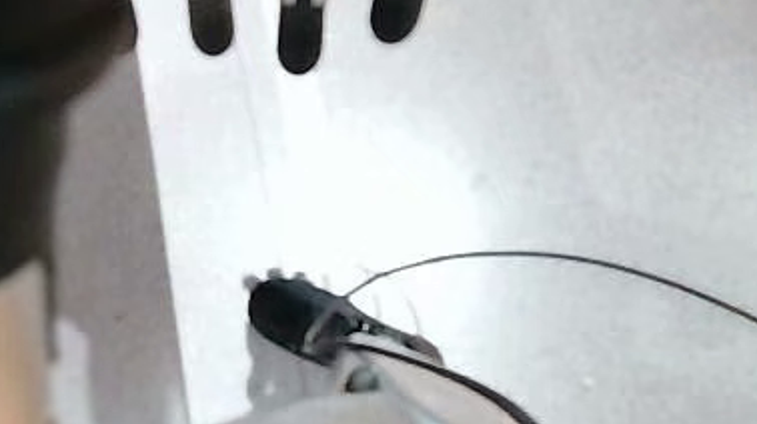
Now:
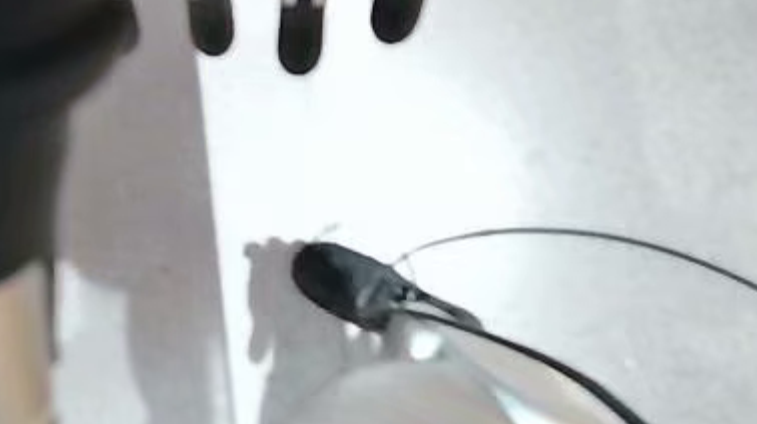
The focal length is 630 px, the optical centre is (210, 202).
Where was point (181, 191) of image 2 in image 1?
[135, 235]
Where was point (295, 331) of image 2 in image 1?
[253, 371]
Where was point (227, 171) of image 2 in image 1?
[180, 212]
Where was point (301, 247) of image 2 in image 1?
[256, 285]
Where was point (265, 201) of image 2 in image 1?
[219, 240]
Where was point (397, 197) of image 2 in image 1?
[349, 228]
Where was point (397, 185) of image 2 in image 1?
[348, 216]
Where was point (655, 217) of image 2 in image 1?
[601, 234]
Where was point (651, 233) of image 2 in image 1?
[599, 250]
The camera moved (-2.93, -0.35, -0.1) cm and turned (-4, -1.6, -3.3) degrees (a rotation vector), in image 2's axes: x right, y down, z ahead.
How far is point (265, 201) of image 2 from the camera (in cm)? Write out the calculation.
Match in image 1: (219, 240)
Lens distortion: small
Without the rotation = (219, 240) rotated by (4, 1.6, 3.3) degrees = (236, 197)
Parallax in x = 236 − 265 = -29 px
Pixels from centre = 236 − 210 = 26 px
Depth = (focal length × move right − pixels from centre × move ahead) ÷ parallax = (630 × (-2.93) − 26 × (-0.1)) ÷ (-29) = (-1845.9 − (-2.6)) ÷ (-29) = -1843.3 ÷ (-29) = 63.6 cm
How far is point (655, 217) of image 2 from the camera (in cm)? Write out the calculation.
Match in image 1: (601, 234)
Lens distortion: small
Without the rotation = (601, 234) rotated by (4, 1.6, 3.3) degrees = (624, 214)
Parallax in x = 624 − 655 = -31 px
Pixels from centre = 624 − 210 = 414 px
Depth = (focal length × move right − pixels from centre × move ahead) ÷ parallax = (630 × (-2.93) − 414 × (-0.1)) ÷ (-31) = (-1845.9 − (-41.4)) ÷ (-31) = -1804.5 ÷ (-31) = 58.2 cm
